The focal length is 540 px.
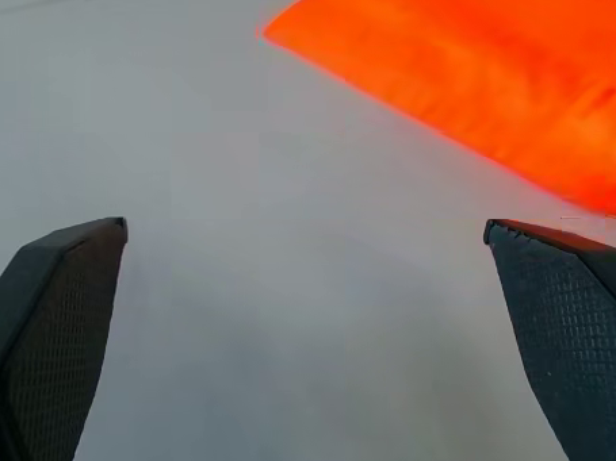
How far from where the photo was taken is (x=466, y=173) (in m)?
0.193

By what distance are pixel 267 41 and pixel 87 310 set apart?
0.595 ft

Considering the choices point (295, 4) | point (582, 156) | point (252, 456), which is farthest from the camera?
point (295, 4)

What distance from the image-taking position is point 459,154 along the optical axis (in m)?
0.203

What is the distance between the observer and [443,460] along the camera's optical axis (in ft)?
0.364

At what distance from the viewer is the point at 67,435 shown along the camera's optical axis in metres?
0.071

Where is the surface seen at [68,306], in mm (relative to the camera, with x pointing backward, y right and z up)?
(-72, -33, -11)

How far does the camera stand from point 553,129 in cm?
19.4

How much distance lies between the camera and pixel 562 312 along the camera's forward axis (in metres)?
0.080

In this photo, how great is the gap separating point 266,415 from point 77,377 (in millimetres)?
54

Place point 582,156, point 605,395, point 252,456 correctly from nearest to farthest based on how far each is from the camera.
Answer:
point 605,395 → point 252,456 → point 582,156

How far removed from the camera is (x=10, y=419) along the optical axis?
5.8 cm

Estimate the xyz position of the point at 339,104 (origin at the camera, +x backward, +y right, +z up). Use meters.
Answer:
(-0.209, 0.012, 0.050)

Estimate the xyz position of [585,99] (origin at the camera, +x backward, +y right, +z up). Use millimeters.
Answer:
(-192, 96, 46)

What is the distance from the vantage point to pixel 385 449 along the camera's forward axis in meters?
0.115

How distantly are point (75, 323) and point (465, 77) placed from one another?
175 mm

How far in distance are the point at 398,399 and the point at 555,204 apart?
0.349ft

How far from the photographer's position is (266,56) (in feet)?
0.734

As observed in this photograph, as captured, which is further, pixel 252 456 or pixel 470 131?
pixel 470 131

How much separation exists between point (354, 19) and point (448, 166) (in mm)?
80

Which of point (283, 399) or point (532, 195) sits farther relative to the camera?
point (532, 195)

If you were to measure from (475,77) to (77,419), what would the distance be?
0.181 m

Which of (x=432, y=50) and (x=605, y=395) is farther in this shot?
(x=432, y=50)
